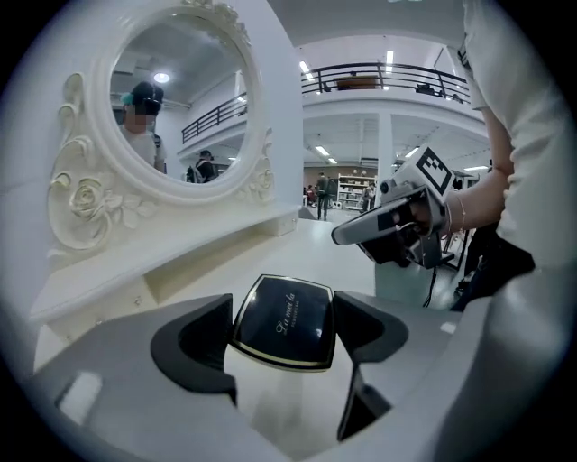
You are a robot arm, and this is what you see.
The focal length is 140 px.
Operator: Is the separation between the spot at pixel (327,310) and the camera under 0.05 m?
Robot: nope
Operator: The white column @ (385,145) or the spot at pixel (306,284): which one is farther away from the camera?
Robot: white column @ (385,145)
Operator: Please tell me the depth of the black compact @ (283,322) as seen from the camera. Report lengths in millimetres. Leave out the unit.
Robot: 88
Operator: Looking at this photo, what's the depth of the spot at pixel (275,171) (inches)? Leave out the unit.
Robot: 22.9
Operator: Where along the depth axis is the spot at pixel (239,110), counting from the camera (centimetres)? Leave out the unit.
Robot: 287.2
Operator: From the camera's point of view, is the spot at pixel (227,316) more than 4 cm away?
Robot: yep
